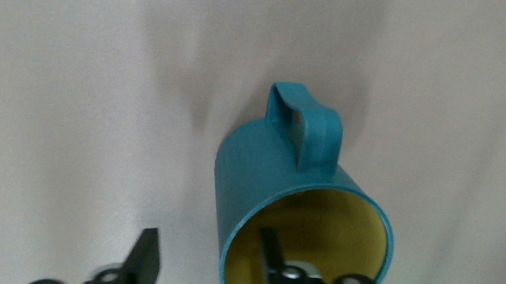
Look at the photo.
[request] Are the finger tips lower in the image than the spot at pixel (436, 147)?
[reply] Yes.
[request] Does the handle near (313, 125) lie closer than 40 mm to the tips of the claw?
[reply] No
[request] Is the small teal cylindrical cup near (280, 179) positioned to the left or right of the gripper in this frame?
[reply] It's right for the small teal cylindrical cup near (280, 179).
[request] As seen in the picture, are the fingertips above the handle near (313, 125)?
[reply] No.
